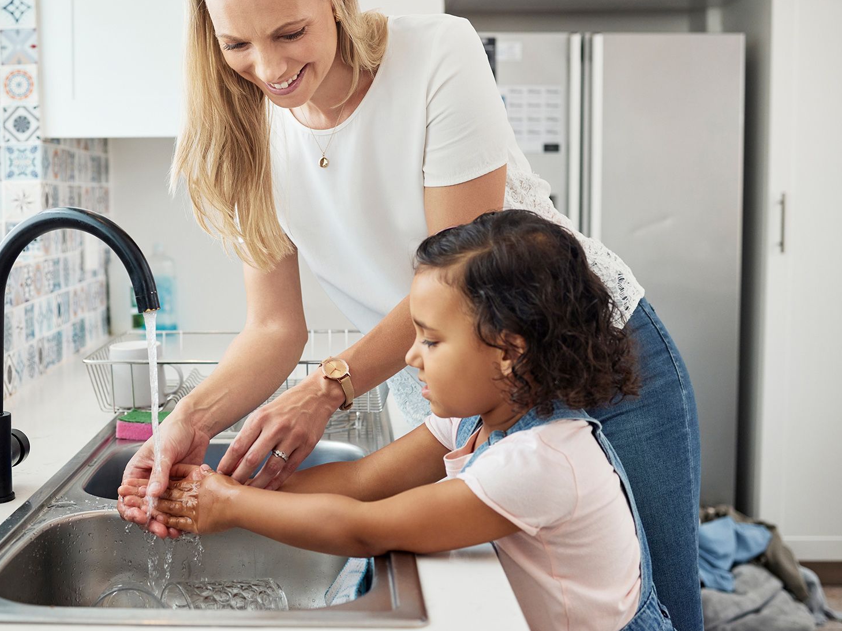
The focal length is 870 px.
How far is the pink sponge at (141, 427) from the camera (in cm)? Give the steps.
Edge pixels: (116, 437), (170, 412)
Actual size ≈ 9.0 cm
Size in pixels = √((170 - 116)² + (437 - 412)²) = 60 px
Distance = focal length · actual size / size in pixels = 870 · 9.0 / 60 = 130.5 cm
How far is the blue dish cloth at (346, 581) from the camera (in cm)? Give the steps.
Edge pixels: (369, 558), (337, 604)
Actual size ≈ 6.2 cm
Size in pixels = √((369 - 337)² + (604 - 558)²) = 56 px
Distance = focal length · actual size / size in pixels = 870 · 6.2 / 56 = 96.3 cm
